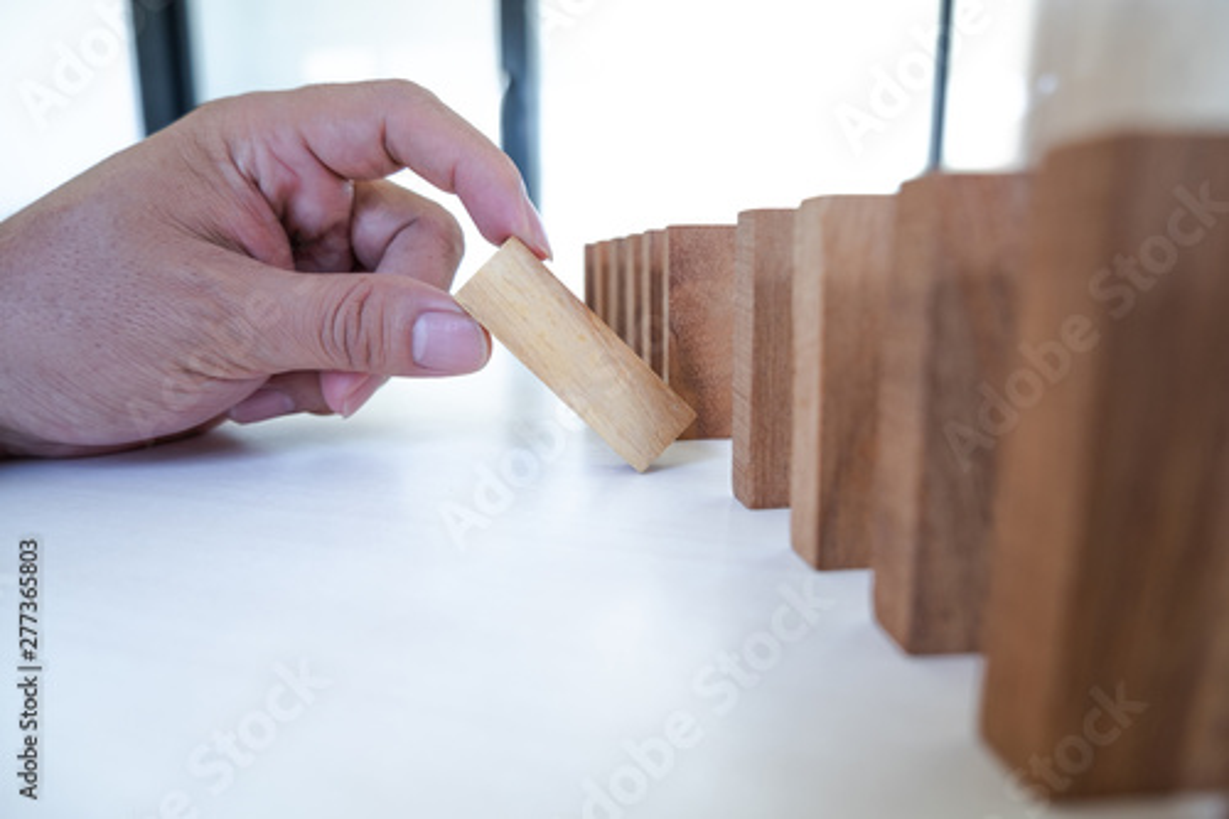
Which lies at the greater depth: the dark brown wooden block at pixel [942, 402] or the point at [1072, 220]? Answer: dark brown wooden block at pixel [942, 402]
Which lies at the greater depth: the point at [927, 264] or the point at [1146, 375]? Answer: point at [927, 264]
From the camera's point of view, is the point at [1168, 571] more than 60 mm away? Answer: yes
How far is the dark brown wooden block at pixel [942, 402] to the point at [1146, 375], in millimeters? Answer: 32
